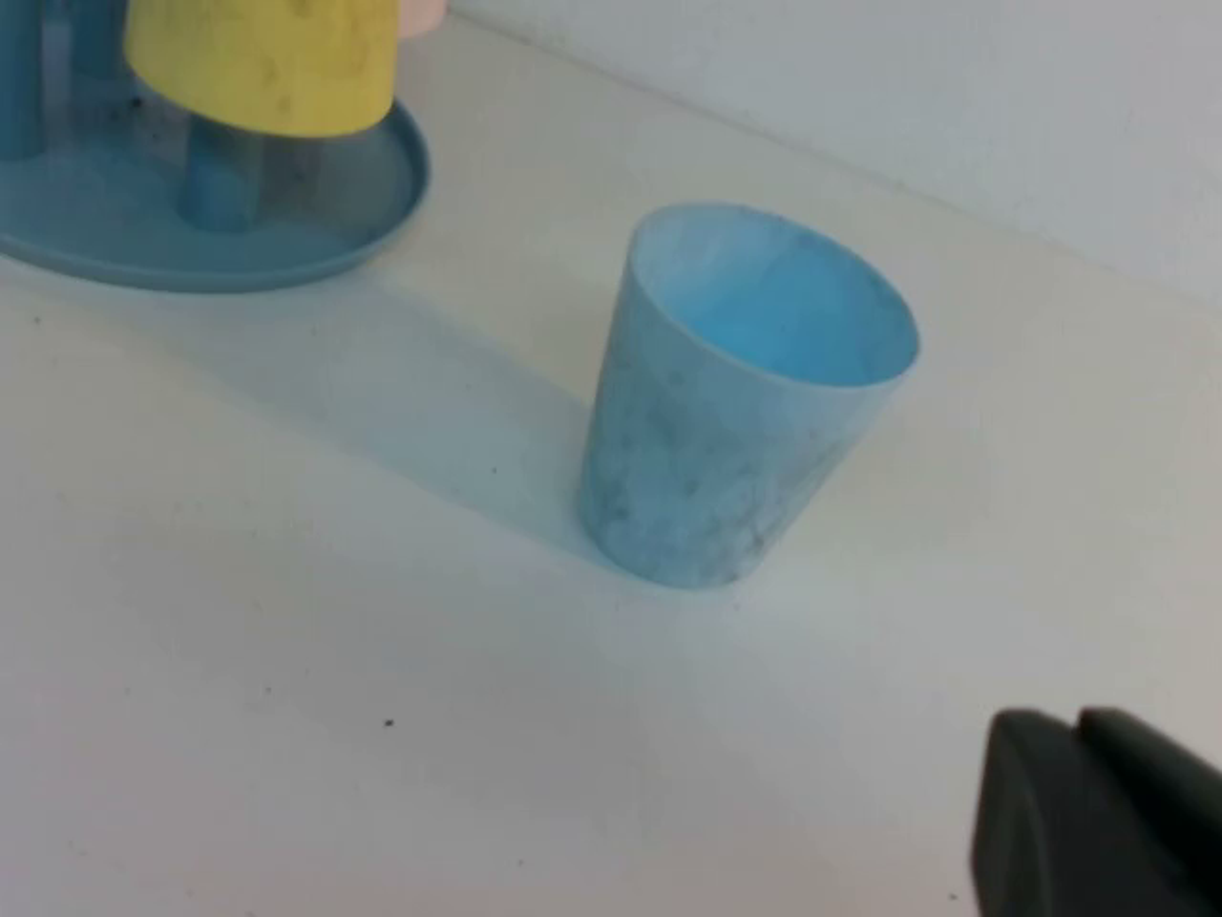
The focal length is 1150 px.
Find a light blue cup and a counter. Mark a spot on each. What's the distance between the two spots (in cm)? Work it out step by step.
Light blue cup: pixel (736, 392), depth ≈ 27.5 cm
Counter: pixel (287, 631), depth ≈ 28.2 cm
Offset across the image ≈ 12.3 cm
Depth offset = 28.2 − 27.5 = 0.7 cm
Total distance = √(offset across the image² + depth offset²) = √(12.3² + 0.7²) = 12.3 cm
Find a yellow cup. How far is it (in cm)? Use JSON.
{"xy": [266, 69], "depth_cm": 31.4}
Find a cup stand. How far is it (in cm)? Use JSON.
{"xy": [210, 230], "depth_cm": 38.3}
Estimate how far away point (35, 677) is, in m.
0.25
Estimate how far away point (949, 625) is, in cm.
35.6
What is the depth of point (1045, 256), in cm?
56.6
